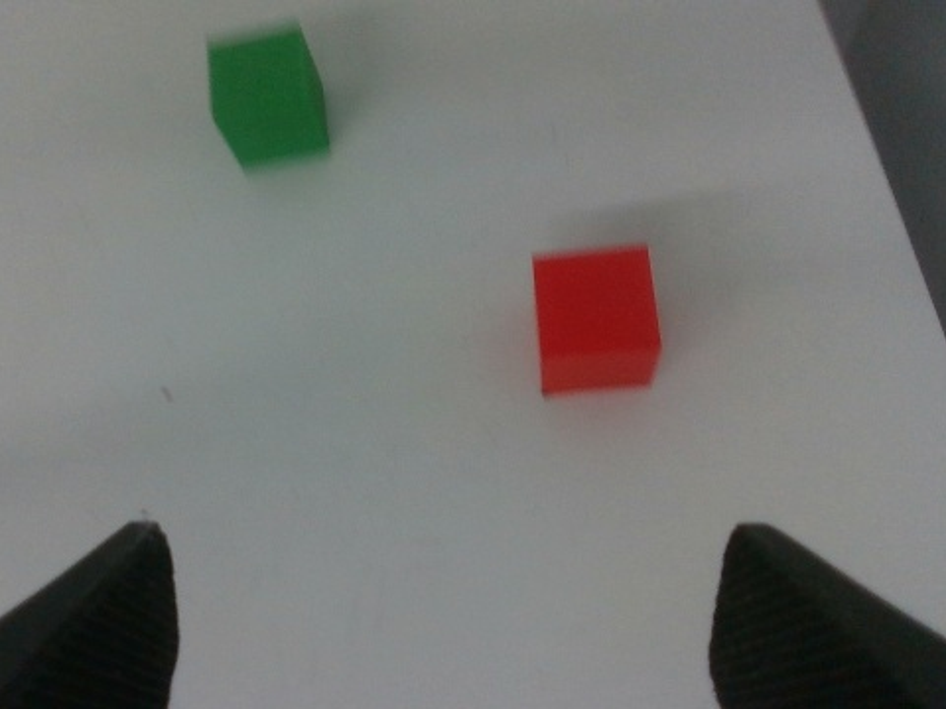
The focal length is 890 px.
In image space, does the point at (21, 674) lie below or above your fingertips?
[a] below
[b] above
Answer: a
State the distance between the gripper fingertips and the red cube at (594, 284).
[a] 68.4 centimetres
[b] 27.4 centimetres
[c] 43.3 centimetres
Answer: b
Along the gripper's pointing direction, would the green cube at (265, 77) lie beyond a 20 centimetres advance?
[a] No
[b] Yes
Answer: b
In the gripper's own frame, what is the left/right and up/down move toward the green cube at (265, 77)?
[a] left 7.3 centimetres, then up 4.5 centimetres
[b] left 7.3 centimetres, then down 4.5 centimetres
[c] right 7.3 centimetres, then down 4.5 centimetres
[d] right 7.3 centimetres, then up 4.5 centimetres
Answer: a
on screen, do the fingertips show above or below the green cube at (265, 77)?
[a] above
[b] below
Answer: b
